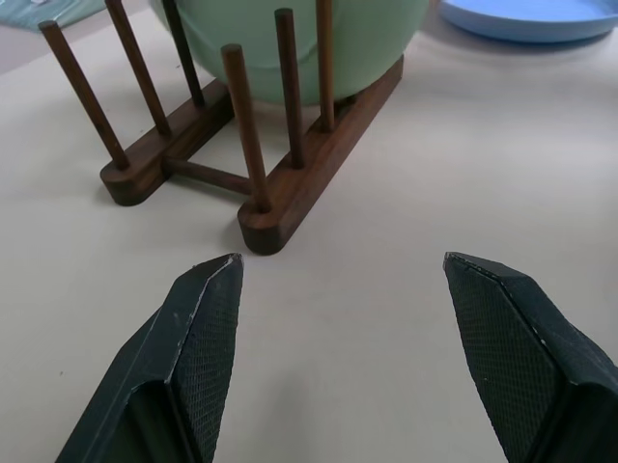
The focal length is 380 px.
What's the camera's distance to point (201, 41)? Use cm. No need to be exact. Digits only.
24
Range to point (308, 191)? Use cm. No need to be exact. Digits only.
20
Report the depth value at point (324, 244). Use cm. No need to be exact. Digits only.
19
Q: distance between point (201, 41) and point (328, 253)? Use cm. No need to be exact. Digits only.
16
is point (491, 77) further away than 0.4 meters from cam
no
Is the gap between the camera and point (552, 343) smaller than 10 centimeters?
yes
